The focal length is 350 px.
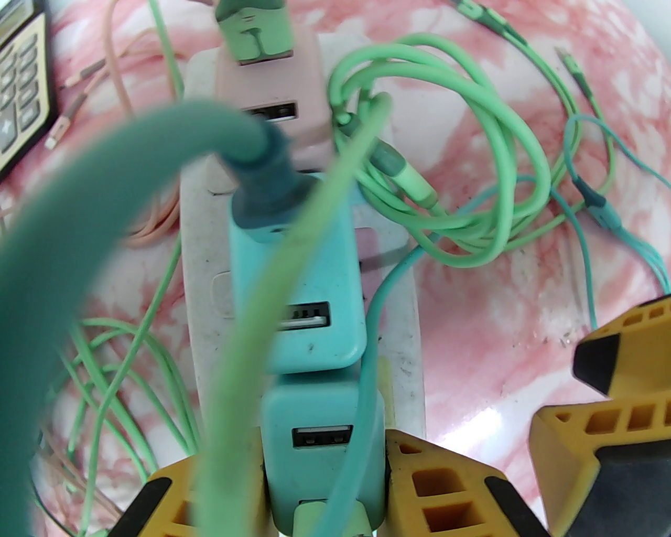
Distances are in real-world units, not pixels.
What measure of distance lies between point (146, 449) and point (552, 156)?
0.823 feet

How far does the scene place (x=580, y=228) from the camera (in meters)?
0.144

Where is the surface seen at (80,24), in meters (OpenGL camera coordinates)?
(-0.178, 0.178, -0.153)

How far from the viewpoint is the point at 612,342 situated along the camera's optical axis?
9.4 centimetres

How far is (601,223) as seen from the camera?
14.3cm

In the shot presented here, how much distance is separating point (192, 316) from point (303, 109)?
7.6 centimetres

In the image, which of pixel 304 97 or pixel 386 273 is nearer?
pixel 304 97

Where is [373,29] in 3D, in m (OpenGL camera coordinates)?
(0.025, 0.127, -0.152)

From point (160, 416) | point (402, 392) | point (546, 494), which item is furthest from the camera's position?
point (160, 416)

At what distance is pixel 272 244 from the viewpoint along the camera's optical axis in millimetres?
68

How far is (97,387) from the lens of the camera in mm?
138

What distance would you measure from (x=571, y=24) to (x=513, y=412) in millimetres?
271

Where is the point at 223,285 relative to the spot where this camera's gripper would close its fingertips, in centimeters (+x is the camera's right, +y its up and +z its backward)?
(-2.8, 4.1, -2.0)

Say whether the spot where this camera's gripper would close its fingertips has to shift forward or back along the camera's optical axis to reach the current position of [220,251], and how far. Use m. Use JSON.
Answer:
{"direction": "forward", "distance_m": 0.021}

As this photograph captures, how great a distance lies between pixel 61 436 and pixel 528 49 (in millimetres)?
352

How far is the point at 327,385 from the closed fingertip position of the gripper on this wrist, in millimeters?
35

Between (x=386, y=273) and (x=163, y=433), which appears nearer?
(x=386, y=273)

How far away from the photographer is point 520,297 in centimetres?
14.4

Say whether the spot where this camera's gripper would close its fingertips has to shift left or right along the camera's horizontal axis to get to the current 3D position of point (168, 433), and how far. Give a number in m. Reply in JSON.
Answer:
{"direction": "left", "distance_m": 0.067}

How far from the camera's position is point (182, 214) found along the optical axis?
11.4cm

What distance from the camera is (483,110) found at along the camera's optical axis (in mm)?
61

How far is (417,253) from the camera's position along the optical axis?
117mm

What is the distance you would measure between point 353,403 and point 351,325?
0.051 feet

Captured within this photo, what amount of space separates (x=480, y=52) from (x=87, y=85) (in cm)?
22.7

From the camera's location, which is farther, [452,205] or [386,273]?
[452,205]

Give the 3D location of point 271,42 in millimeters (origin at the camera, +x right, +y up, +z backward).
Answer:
(-11, 48, -62)

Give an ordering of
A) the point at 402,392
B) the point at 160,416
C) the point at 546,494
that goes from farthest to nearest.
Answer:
the point at 160,416
the point at 402,392
the point at 546,494
